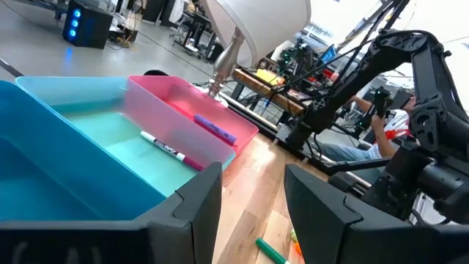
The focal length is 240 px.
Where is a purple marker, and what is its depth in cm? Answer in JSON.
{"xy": [230, 136], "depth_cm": 57.3}
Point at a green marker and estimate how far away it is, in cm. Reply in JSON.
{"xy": [269, 252], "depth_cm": 32.2}
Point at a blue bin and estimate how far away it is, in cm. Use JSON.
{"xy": [67, 182], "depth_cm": 25.9}
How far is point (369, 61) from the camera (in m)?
0.56
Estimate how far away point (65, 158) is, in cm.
25.5
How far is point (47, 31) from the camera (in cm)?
294.3
